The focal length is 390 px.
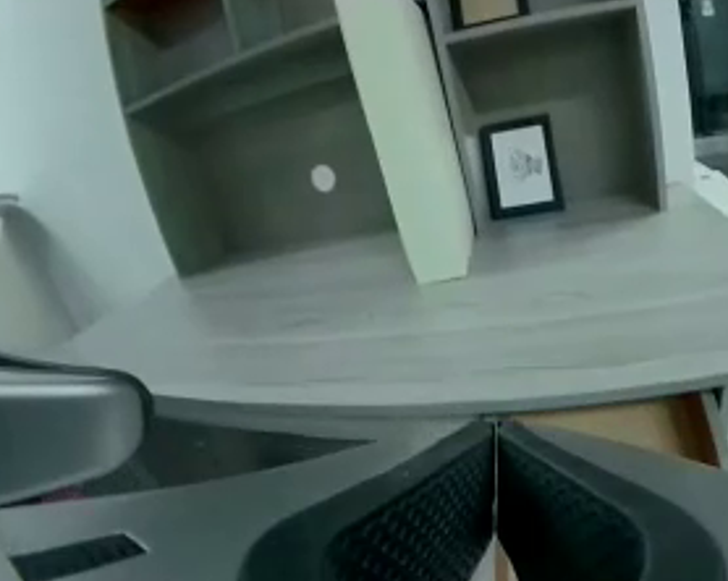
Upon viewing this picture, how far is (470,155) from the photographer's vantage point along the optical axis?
52.4 centimetres

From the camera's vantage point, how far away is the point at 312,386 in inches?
13.59

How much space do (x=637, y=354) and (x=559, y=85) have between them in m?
0.455

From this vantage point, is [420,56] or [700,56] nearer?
[420,56]

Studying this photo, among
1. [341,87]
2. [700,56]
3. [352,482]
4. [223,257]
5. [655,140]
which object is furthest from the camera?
[700,56]

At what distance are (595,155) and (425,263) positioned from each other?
1.096ft

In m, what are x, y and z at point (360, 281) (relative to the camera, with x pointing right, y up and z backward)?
(-0.005, 0.012, -0.527)

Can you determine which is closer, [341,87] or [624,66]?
[624,66]

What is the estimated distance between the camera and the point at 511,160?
1.803 ft

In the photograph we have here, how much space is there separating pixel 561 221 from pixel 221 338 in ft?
1.512

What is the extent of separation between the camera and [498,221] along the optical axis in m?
0.567

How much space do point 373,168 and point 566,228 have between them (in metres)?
0.362

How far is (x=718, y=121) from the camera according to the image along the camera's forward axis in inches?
79.07

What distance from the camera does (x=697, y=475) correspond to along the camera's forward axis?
6.2 cm

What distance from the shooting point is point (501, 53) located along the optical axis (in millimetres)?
501

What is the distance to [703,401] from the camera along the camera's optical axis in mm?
238

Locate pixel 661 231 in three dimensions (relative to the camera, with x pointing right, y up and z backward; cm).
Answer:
(32.9, 5.8, -35.7)

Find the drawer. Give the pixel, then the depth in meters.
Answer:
[642,435], 0.291 meters
